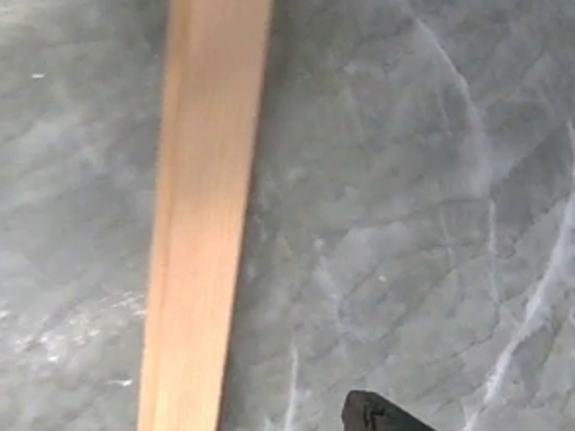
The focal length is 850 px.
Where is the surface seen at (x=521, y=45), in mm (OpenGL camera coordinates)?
(45, 33, -182)

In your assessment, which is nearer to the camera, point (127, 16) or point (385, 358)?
point (127, 16)

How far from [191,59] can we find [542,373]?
114 mm

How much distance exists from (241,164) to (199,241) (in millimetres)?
19

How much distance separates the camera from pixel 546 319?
20.5 cm

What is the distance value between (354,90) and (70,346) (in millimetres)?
91

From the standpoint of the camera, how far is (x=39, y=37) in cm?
17.7

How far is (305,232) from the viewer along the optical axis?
0.195 m

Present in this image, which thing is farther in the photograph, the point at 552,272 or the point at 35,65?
the point at 552,272

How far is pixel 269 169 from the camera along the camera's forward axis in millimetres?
190

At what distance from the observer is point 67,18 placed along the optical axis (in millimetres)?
176

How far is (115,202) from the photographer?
19.1 cm

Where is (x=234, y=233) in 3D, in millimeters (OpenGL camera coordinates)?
(-12, -4, -177)

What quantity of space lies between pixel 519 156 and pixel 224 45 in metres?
0.069

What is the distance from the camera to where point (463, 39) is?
18.1 centimetres

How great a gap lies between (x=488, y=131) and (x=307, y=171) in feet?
0.125

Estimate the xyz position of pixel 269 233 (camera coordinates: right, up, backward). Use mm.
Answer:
(-5, -4, -195)

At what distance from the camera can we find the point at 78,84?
18.1 cm

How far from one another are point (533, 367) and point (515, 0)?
0.279ft

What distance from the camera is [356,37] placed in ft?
0.591

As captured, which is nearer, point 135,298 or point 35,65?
point 35,65
